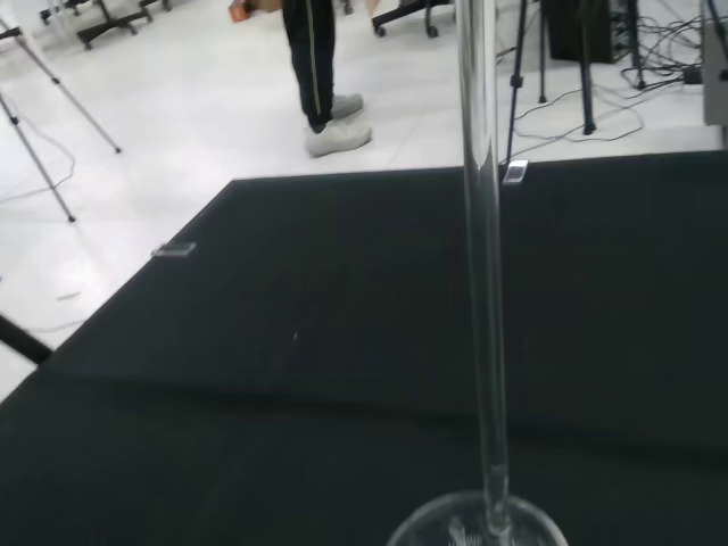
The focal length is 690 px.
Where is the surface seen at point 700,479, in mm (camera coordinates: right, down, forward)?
(169, 105, 357)

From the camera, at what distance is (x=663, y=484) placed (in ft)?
1.181

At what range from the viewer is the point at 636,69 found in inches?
104.13

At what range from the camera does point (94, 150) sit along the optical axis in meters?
3.552

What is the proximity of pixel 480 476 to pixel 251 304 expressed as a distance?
0.274 m

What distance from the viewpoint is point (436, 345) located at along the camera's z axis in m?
0.491

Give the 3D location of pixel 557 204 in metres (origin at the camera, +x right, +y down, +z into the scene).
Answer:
(0.166, -0.061, 0.609)

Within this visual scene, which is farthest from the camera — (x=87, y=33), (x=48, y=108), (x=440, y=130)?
(x=87, y=33)

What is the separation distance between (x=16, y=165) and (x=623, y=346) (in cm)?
383.5

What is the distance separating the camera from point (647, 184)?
598 mm

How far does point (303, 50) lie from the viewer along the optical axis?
259.3 centimetres

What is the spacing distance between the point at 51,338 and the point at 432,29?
8.270 ft

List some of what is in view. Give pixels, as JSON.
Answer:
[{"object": "glass rod", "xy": [482, 262]}]

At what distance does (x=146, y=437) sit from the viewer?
48.6 centimetres

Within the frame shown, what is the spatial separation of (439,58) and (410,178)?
283.6 centimetres

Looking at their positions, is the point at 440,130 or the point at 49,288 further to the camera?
the point at 440,130

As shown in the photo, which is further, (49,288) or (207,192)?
(207,192)

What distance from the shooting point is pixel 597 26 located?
2.711 metres
